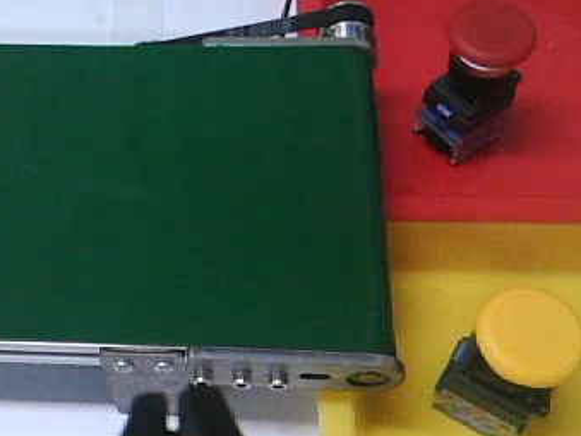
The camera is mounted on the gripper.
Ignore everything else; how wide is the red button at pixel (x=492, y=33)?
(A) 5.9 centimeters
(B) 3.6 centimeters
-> (B)
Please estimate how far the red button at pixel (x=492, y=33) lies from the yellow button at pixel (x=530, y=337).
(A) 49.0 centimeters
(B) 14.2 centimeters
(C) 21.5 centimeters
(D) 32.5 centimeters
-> (B)
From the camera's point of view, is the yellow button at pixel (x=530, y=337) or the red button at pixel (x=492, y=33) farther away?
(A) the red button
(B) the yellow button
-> (A)
